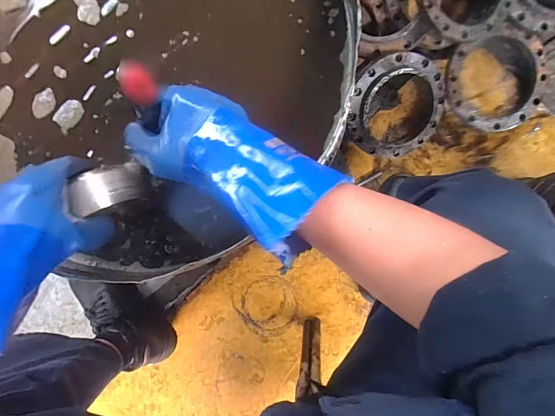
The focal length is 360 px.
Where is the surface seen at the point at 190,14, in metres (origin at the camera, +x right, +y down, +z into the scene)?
(-0.114, -0.254, 0.482)

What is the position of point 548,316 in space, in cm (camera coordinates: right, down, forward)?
(14.1, 5.7, 18.6)

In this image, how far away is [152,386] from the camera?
811mm

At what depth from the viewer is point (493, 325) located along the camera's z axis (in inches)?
7.71

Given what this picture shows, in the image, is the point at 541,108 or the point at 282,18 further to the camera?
the point at 541,108

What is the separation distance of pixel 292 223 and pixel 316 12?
1.109 ft

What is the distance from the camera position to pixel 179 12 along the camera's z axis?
0.483 m

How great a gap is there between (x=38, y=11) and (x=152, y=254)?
37.4 centimetres

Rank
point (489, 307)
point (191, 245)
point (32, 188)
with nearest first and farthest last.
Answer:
1. point (489, 307)
2. point (32, 188)
3. point (191, 245)

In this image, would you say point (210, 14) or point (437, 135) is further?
point (437, 135)

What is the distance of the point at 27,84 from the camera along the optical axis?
50.9 centimetres

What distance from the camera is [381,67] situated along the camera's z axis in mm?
670

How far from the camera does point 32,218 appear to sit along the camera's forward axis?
0.339m

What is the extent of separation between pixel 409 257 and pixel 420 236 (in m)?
0.016

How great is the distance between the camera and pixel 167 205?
1.563 feet

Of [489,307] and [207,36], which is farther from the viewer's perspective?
[207,36]

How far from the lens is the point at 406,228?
0.805 feet

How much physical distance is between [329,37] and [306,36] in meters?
0.029

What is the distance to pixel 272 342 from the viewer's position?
781 mm

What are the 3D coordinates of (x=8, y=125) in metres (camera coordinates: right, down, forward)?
(-0.371, -0.113, 0.511)

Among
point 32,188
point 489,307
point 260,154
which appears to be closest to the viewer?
point 489,307

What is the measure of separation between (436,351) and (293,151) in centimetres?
17.1

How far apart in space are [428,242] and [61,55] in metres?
0.526
